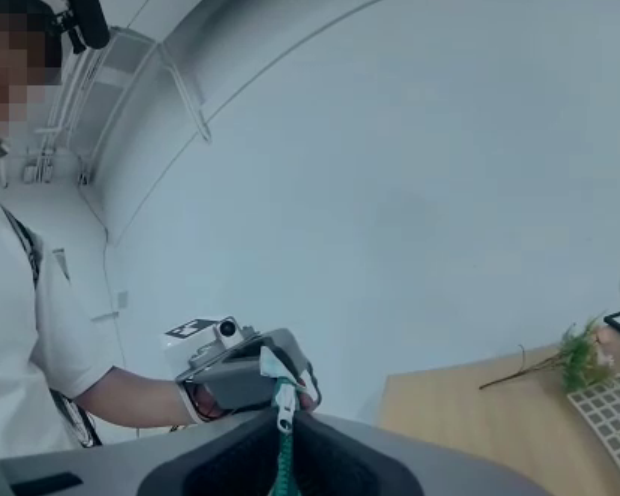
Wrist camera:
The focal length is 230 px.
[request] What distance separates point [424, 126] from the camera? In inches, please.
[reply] It's 28.4 inches away.
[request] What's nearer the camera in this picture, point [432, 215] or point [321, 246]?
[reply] Point [432, 215] is closer.
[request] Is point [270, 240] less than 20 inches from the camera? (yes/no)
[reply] no
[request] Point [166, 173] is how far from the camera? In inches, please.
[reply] The depth is 52.4 inches.
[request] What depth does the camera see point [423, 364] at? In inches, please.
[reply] Looks like 28.1 inches.
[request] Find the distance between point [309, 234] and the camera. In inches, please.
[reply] Maybe 35.8 inches.
